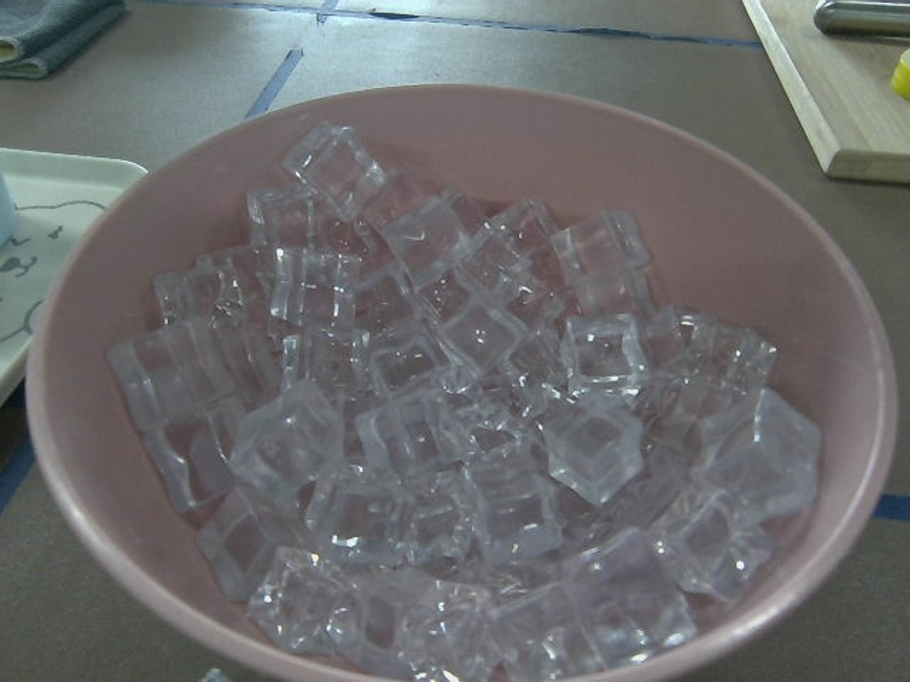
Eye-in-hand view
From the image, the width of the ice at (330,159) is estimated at 0.030 metres.
